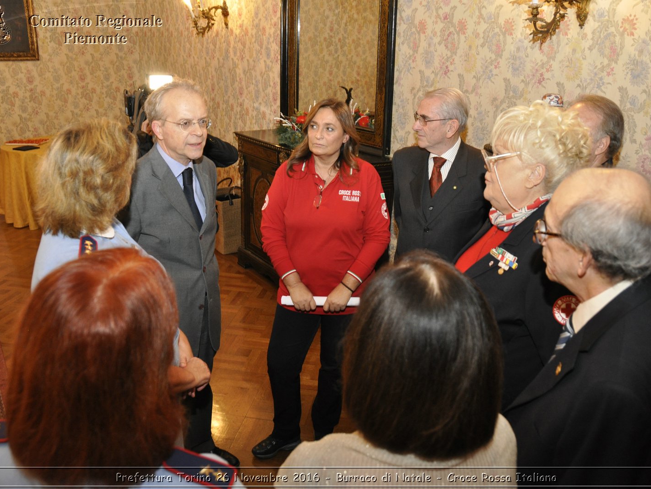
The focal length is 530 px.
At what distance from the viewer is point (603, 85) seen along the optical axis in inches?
112

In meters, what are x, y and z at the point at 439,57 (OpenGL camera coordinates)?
(0.82, 1.35, -3.80)

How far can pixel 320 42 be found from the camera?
5.02 metres

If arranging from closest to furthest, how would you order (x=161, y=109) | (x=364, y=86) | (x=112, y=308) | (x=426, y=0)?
(x=112, y=308) < (x=161, y=109) < (x=426, y=0) < (x=364, y=86)

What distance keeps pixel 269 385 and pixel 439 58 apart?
2.57m

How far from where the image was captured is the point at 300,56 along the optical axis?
526 cm

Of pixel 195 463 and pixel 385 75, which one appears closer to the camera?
pixel 195 463

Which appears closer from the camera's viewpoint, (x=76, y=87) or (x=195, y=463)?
(x=195, y=463)

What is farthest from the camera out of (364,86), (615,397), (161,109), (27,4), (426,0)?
(27,4)

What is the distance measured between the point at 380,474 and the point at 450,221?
6.20 feet

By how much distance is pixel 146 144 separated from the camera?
3305 mm

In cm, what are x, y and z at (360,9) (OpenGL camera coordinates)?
(29, 195, -439)

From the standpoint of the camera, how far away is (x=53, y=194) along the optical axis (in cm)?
168

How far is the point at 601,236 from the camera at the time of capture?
4.19ft

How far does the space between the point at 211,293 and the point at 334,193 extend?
2.50 ft

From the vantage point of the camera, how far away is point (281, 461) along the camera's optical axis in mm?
2777

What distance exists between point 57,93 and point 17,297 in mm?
4962

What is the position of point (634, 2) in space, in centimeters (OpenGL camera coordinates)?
(156, 122, -264)

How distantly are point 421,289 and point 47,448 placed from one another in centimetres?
74

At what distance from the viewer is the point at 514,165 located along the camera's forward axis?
6.17 ft

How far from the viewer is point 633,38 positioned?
266cm

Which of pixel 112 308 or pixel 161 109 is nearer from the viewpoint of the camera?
pixel 112 308

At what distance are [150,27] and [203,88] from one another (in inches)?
82.9
